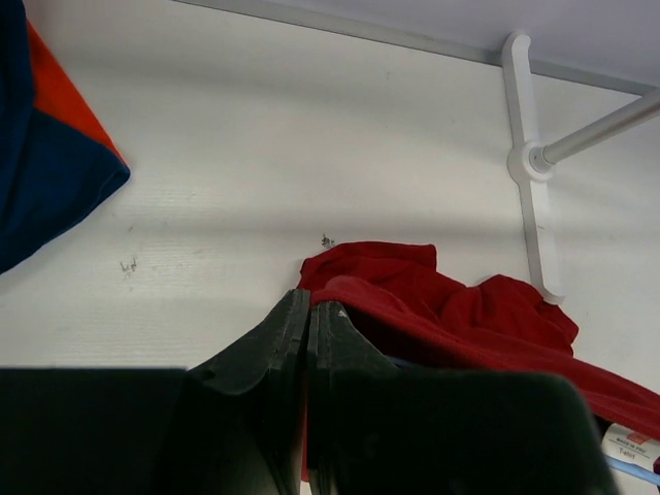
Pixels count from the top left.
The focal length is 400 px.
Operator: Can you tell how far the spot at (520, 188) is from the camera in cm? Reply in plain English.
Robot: From the viewpoint of this photo, the spot at (520, 188) is 54.0 cm away.
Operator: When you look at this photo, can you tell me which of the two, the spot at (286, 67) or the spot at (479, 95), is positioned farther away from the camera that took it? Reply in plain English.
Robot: As for the spot at (286, 67) and the spot at (479, 95), the farther away is the spot at (479, 95).
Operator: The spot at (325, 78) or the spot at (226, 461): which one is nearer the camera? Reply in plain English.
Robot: Of the spot at (226, 461) and the spot at (325, 78), the one nearer the lens is the spot at (226, 461).
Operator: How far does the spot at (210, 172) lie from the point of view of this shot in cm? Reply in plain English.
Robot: The camera sees the spot at (210, 172) at a depth of 41.4 cm.
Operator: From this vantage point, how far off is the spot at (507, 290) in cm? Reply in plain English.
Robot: The spot at (507, 290) has a depth from the camera of 47.3 cm.
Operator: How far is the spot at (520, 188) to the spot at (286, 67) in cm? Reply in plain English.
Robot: Measured in 3D, the distance from the spot at (520, 188) to the spot at (286, 67) is 34.1 cm.
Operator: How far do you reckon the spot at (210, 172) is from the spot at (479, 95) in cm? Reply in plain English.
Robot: Straight-line distance, the spot at (210, 172) to the spot at (479, 95): 37.7 cm.
